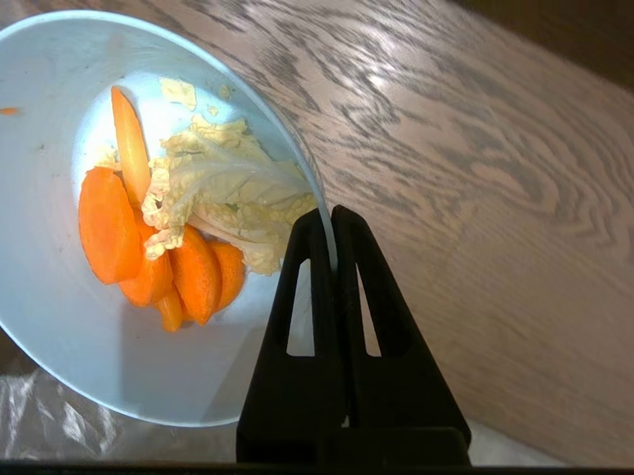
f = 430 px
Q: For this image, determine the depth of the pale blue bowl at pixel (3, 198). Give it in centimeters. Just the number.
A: 13.1
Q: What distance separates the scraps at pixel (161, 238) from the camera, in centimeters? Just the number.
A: 13.6
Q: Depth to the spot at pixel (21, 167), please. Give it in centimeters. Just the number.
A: 13.2
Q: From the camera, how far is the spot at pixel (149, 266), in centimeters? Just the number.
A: 14.0
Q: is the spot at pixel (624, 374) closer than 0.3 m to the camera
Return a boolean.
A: False
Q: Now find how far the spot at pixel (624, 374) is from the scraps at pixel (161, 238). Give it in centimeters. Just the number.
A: 65.1
